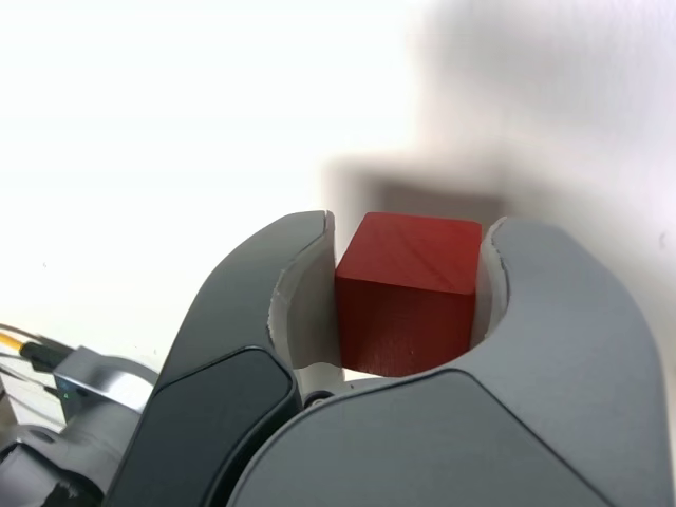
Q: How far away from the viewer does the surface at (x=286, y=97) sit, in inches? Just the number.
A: 7.1
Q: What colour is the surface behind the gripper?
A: The surface is white.
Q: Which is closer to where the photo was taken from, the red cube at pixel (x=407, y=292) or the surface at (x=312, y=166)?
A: red cube at pixel (x=407, y=292)
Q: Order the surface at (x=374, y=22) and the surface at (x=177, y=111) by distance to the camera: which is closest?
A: surface at (x=374, y=22)
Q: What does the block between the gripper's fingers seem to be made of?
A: It looks like painted wood, though it could be plastic.
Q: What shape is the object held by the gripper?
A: A cube
